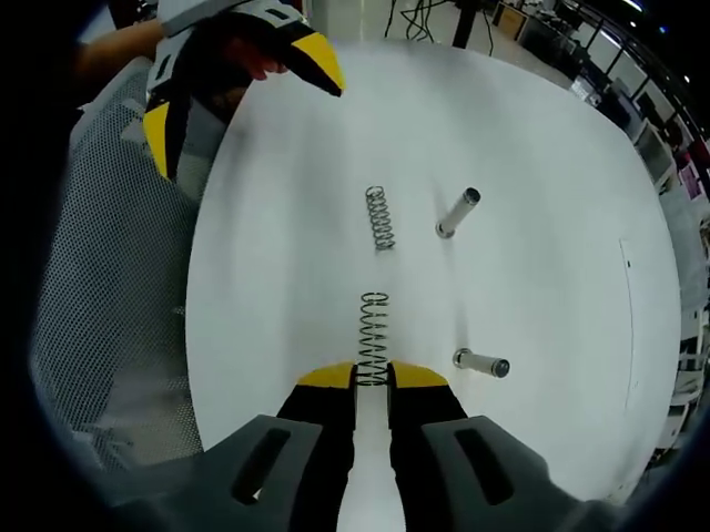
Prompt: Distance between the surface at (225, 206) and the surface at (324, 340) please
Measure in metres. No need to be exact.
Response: 0.15

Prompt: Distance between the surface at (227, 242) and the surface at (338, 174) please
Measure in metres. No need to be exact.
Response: 0.12

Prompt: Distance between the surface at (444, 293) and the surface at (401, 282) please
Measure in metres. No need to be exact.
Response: 0.04

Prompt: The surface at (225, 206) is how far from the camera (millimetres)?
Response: 193

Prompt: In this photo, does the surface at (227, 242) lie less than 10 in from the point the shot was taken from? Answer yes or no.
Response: yes

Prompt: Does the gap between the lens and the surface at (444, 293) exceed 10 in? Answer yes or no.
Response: no

